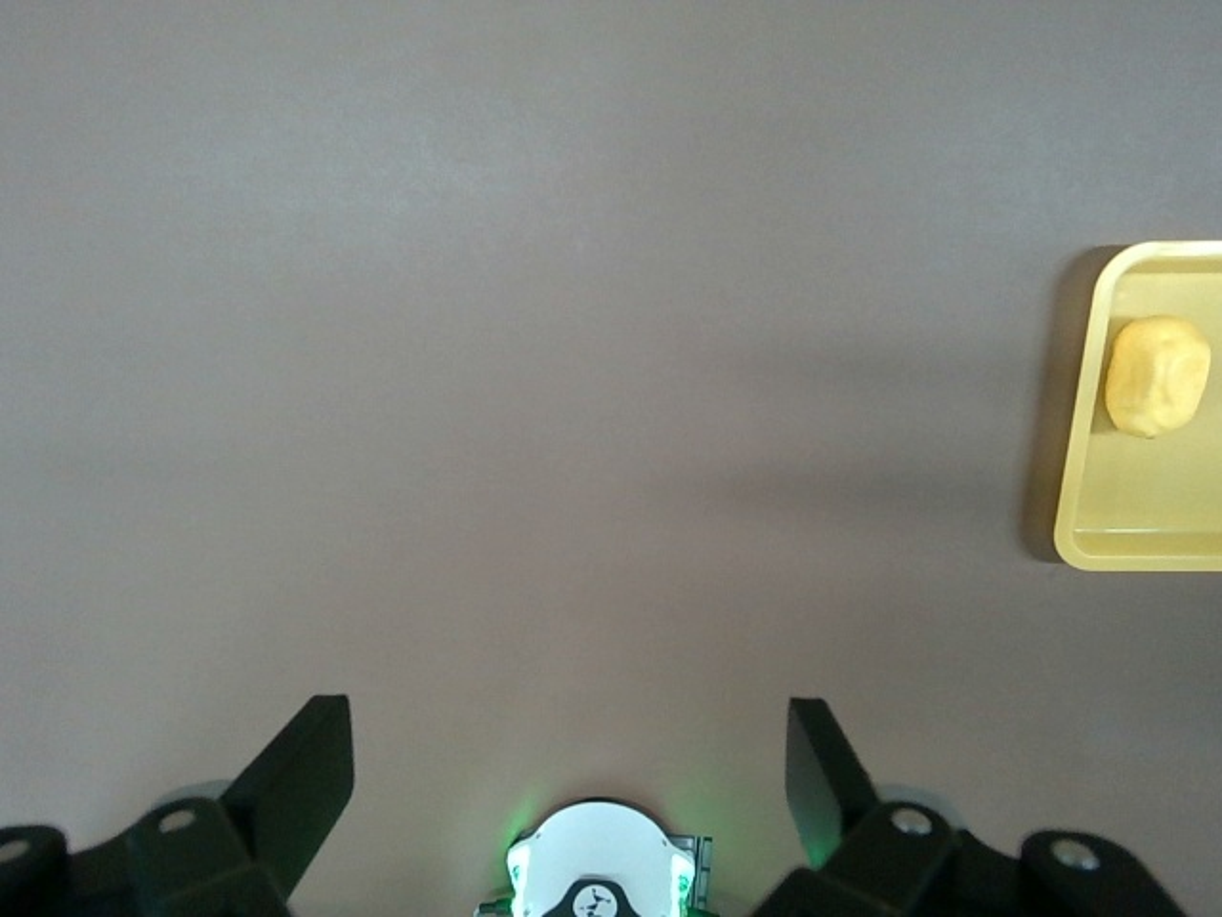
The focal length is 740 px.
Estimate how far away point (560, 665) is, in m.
0.675
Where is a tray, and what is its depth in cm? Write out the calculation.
Position in the image: (1138, 507)
Edges: (1137, 245), (1137, 570)
Apparent size = 570 - 245 = 325 px
Real size ≈ 25.9 cm
Depth = focal length × real size / apparent size = 740 × 25.9 / 325 = 59.0 cm
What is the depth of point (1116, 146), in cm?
54.0
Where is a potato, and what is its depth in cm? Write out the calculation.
Position in the image: (1159, 352)
Edges: (1145, 437), (1169, 315)
Apparent size = √((1169 - 1145)² + (437 - 315)²) = 124 px
Real size ≈ 9.2 cm
Depth = focal length × real size / apparent size = 740 × 9.2 / 124 = 54.9 cm
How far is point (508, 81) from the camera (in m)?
0.550
